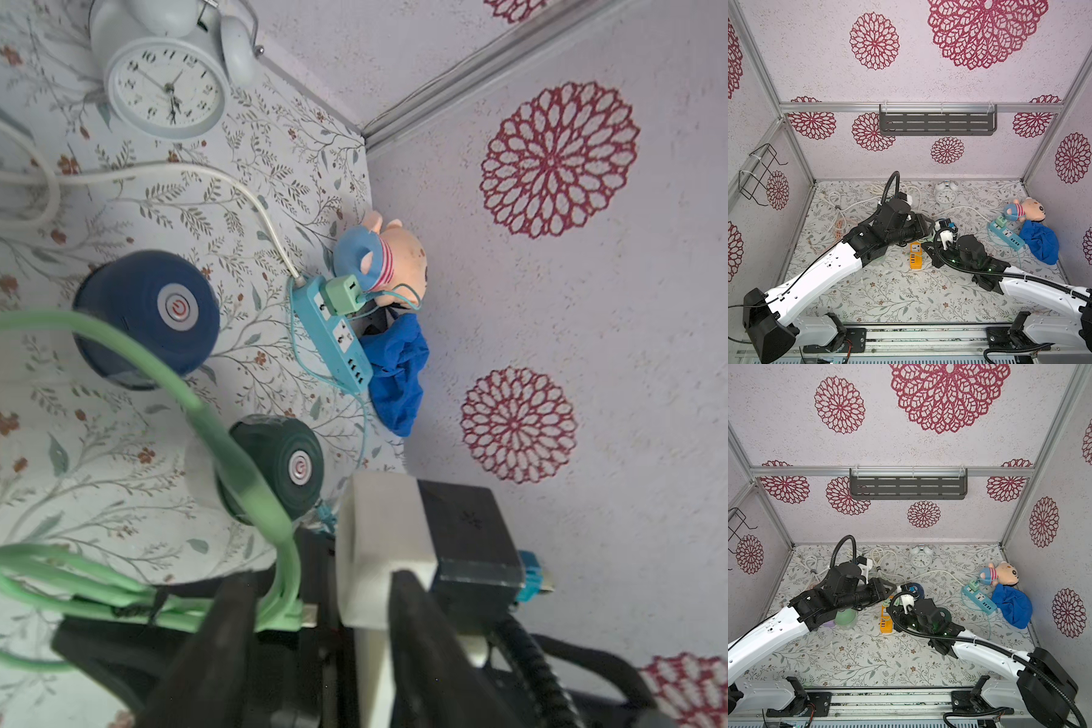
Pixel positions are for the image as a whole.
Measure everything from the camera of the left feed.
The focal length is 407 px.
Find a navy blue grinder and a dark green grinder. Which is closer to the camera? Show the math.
Navy blue grinder: at (145, 316), depth ≈ 24.9 cm
Dark green grinder: at (276, 466), depth ≈ 31.4 cm
Comparison: 24.9 < 31.4
Closer to the camera: navy blue grinder
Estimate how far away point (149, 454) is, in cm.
35.0
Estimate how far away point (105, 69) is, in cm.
31.4
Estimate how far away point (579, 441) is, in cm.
58.7
